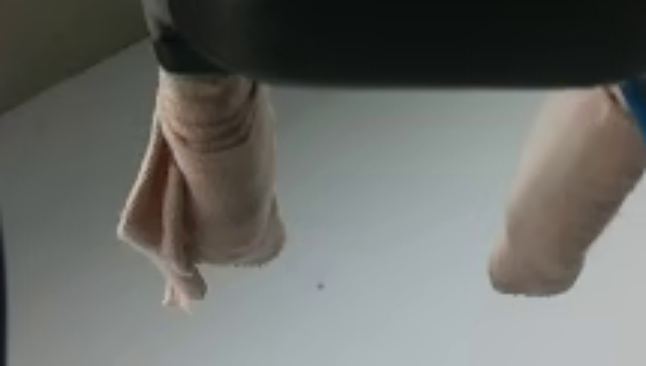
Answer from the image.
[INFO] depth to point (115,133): 2.0 m
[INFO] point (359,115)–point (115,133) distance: 0.6 m
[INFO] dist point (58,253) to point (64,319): 0.2 m
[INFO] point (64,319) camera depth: 1.5 m
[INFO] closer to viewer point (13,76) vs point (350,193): Point (350,193)
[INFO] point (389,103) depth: 1.8 m
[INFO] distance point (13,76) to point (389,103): 1.0 m
